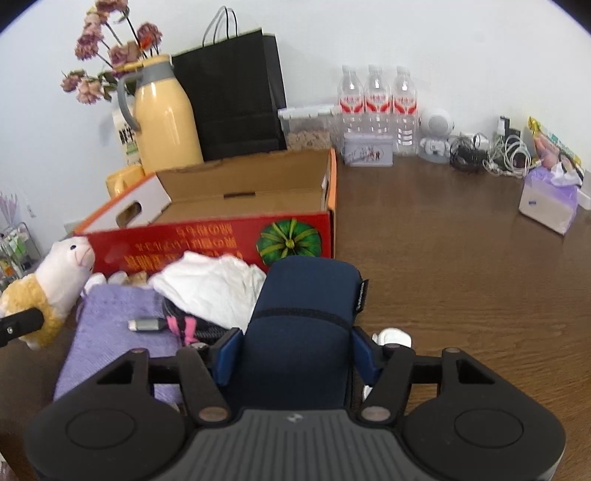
Now determine: the spot at pixel 230,199 or the spot at pixel 481,286, which is farther from the camera? Tell me briefly.
The spot at pixel 230,199 is further away.
Nearer to camera: the spot at pixel 235,339, or the spot at pixel 341,31? Tell me briefly.
The spot at pixel 235,339 is closest.
Not the pixel distance, the real one: how far is the spot at pixel 267,72 from the spot at pixel 481,286? Tell me briefly.
~54.5 cm
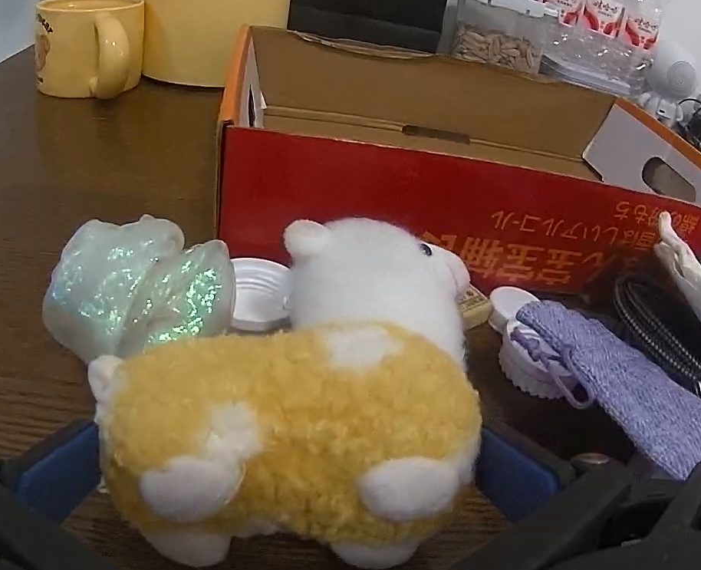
Now determine: the spot at pixel 101,271 or the spot at pixel 682,381, which is farther from the camera? Tell me briefly.
The spot at pixel 682,381 is further away.
Nearer to camera: the spot at pixel 443,361, or the spot at pixel 419,95? Tell me briefly.
The spot at pixel 443,361 is closest.
Not the pixel distance, the real one: how far is the spot at pixel 101,271 from the spot at pixel 682,381? Tell me briefly.
~22.1 cm
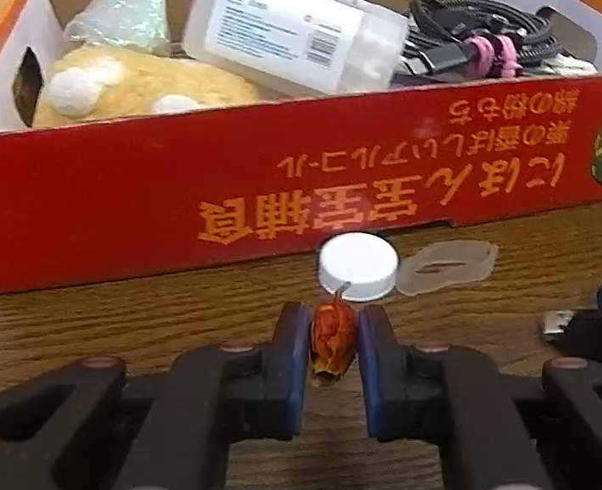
Now determine: the spot at pixel 521,237 or the spot at pixel 437,118, which is farther from the camera? Tell me briefly.
The spot at pixel 521,237 is further away.
Nearer to camera: the spot at pixel 228,66, or the spot at pixel 31,459? Tell me briefly.
The spot at pixel 31,459 is closest.
Not the pixel distance, the real one: how far is the spot at pixel 182,130 from the spot at pixel 476,225? Tell me briefly.
~13.3 cm
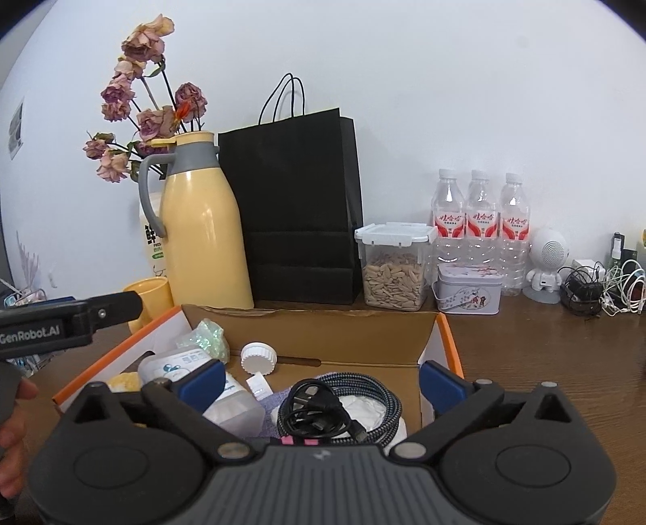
Now determine: the spot at pixel 290,432 or the spot at pixel 328,313, which is farther from the camera? Tell me briefly.
The spot at pixel 328,313 is further away.
Nearer to camera: the spot at pixel 138,66, or the spot at pixel 577,256? Tell me briefly.
The spot at pixel 138,66 is closest.
Not the pixel distance, the real one: how far is the spot at pixel 475,108 from the spot at pixel 290,432? Tell me briefly.
~57.8 cm
